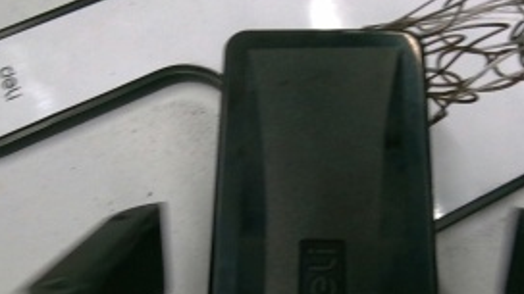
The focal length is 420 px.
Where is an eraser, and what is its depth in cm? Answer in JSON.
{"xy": [322, 223], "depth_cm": 9.2}
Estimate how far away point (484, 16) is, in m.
0.144
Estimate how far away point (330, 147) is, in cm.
9.7
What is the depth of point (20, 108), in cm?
13.4
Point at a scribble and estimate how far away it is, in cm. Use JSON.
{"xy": [511, 31], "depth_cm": 14.2}
